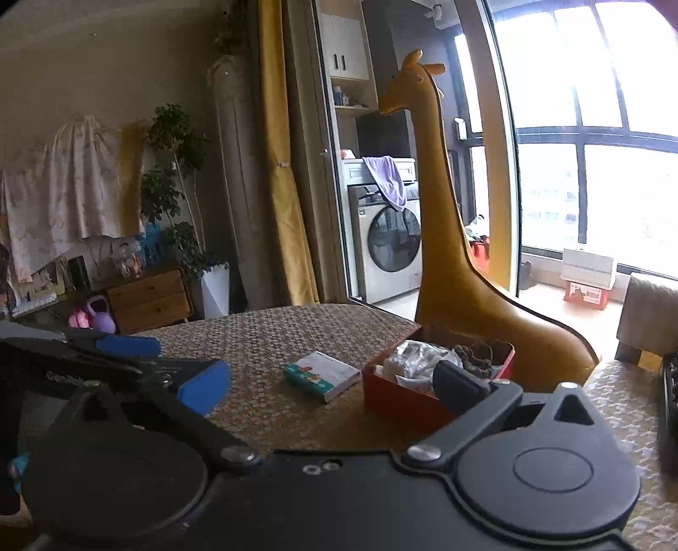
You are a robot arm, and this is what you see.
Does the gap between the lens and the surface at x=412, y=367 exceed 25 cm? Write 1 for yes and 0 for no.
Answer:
1
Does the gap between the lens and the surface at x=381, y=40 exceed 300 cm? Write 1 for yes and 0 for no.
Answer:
0
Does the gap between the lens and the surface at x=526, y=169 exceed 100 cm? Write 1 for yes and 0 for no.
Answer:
1
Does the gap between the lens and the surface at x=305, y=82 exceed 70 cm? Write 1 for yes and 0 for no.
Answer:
1
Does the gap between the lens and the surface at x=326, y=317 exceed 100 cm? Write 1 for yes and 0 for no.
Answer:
0
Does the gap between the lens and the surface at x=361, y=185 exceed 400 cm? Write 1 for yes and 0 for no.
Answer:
0
